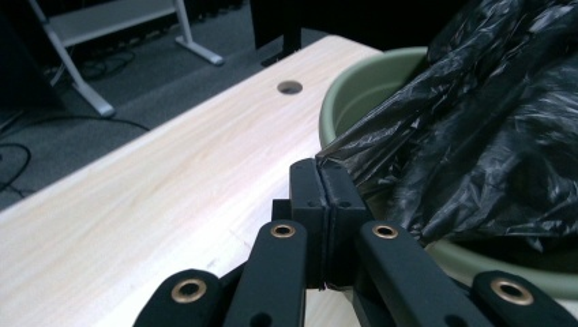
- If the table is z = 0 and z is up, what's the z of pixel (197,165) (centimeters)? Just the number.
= 0.0
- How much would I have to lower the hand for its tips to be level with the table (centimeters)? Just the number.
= 23.6
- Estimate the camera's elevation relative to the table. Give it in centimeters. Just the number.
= 32.4
